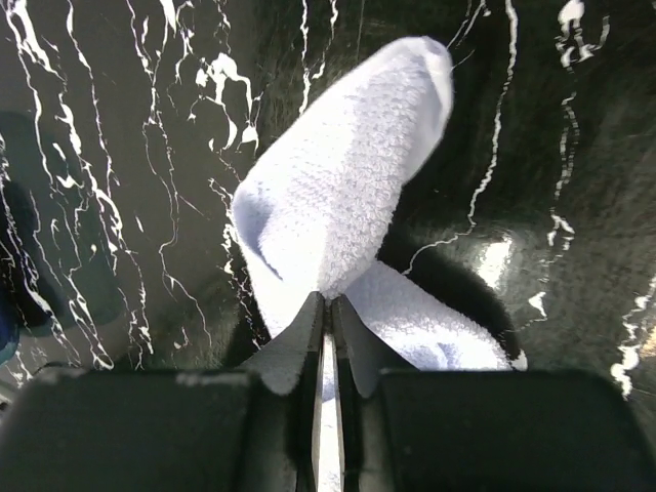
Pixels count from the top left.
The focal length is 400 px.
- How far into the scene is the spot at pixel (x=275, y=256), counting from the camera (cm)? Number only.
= 15.5
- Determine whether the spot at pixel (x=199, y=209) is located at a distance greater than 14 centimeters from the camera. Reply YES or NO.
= YES.
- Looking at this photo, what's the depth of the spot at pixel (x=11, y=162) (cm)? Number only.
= 27.7
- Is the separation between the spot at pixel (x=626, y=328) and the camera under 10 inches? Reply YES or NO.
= YES.
